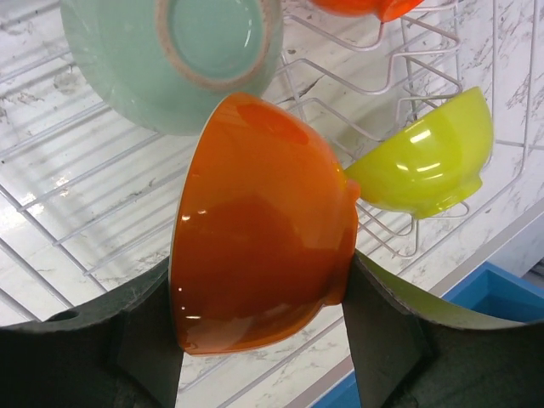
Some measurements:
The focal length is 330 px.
> How far away from the viewer does the spot at (533, 189) sit?
Around 50.3 cm.
> How far away from the viewer does the spot at (251, 131) sit?
Around 11.2 cm.
> How far away from the viewer does the spot at (397, 175) sit?
Around 21.4 cm.
> How far away from the viewer does the spot at (199, 360) sit?
Around 32.6 cm.
> How far away from the viewer does the spot at (467, 235) sit?
Around 46.5 cm.
